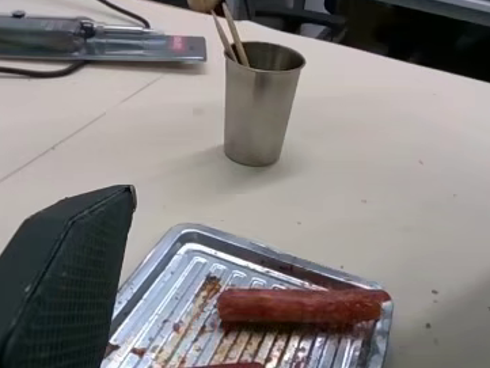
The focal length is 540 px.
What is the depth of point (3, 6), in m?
0.687
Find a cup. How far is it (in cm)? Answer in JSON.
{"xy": [259, 90], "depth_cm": 39.8}
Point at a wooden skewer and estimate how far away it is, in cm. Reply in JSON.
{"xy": [232, 29], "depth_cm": 41.7}
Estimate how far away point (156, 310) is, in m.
0.291
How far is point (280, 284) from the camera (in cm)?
31.8
